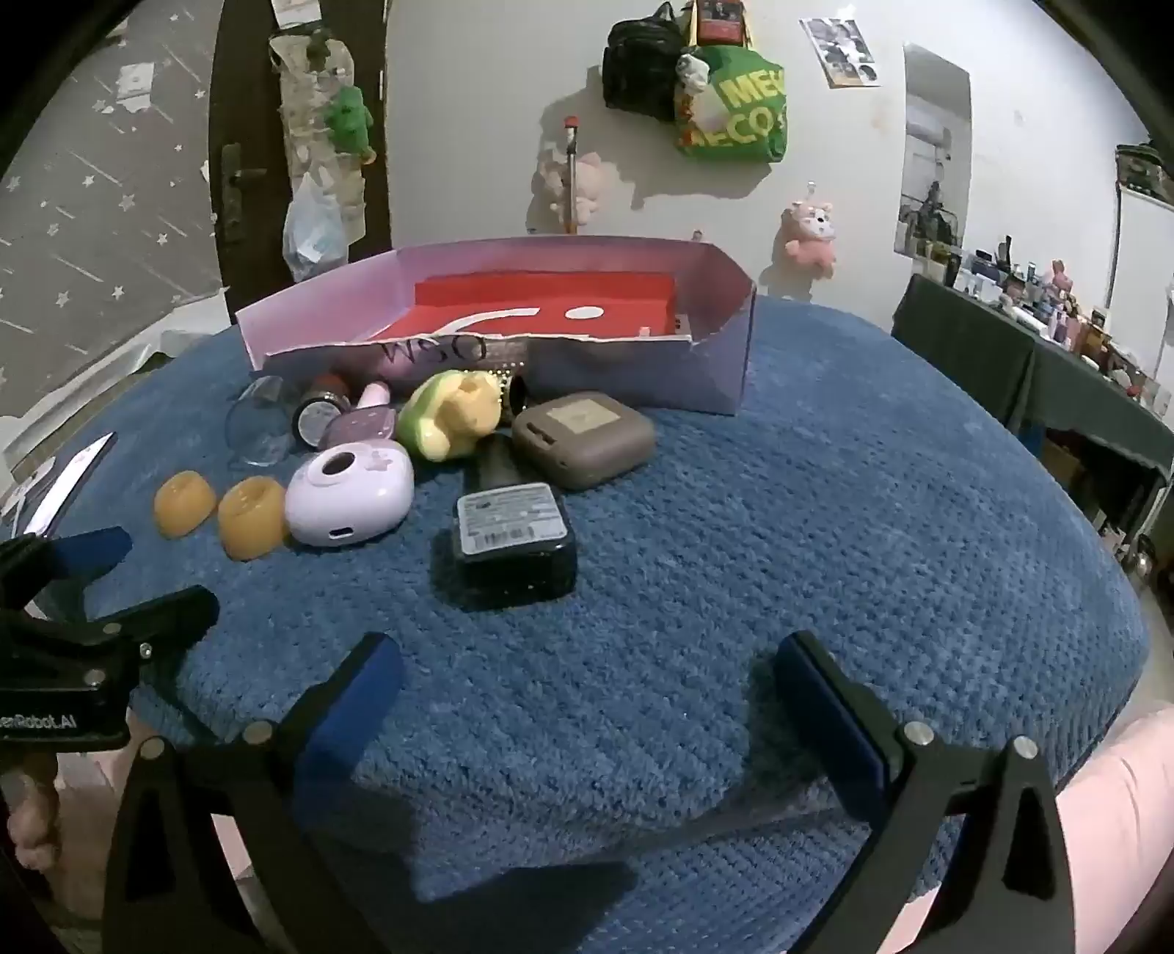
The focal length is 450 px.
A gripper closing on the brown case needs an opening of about 2 inches.
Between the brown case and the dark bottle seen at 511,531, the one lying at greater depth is the brown case.
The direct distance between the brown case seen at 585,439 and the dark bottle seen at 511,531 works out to 2 inches.
